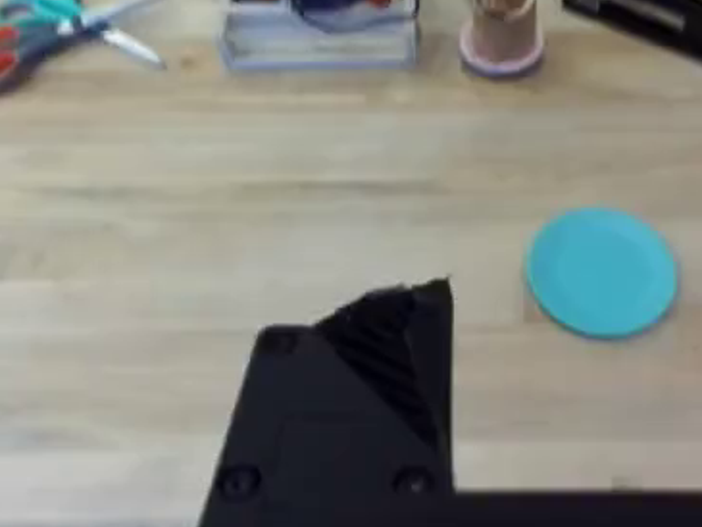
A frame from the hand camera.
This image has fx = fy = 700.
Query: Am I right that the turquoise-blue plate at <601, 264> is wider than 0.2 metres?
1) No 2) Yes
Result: 1)
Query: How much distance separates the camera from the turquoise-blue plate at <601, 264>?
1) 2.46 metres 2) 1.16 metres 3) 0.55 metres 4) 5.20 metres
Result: 3)
